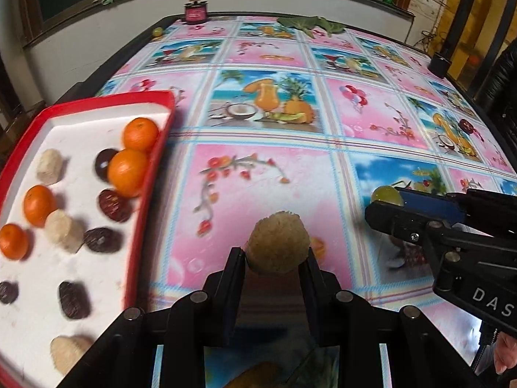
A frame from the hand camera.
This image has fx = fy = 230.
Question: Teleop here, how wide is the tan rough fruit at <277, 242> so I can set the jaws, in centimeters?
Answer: 3.1 cm wide.

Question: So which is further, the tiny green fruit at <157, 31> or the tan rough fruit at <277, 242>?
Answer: The tiny green fruit is further.

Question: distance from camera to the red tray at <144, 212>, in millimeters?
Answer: The depth is 132 mm.

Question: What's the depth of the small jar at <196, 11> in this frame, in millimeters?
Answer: Approximately 405 mm.

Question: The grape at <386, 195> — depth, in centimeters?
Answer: It's roughly 13.9 cm from the lens.

